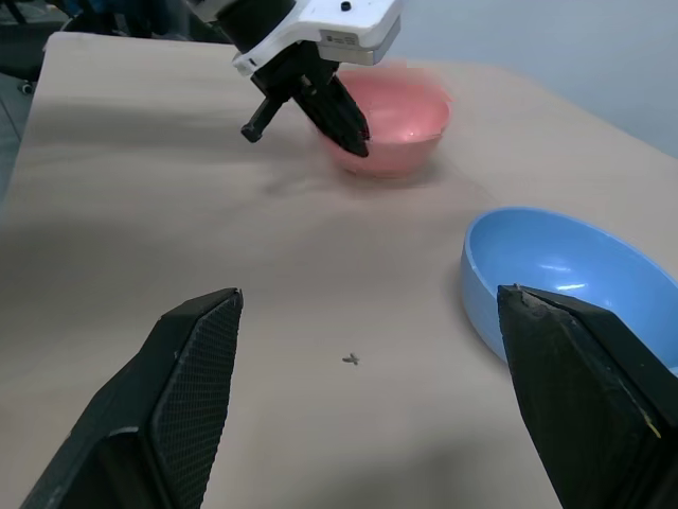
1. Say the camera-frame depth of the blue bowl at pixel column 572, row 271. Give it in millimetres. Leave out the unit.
277
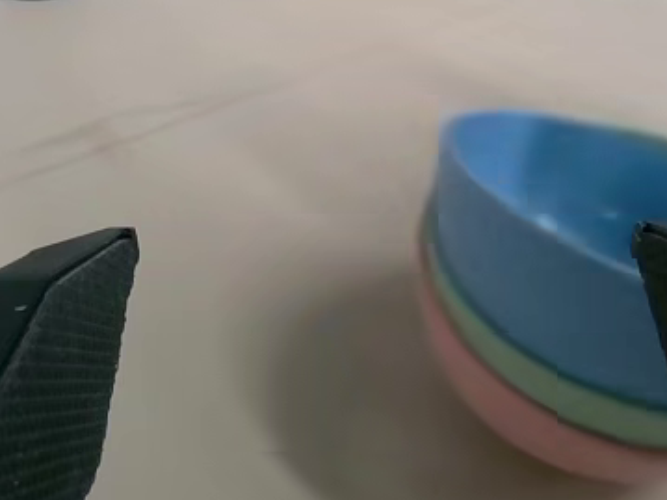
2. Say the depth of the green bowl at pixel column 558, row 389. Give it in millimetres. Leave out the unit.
201
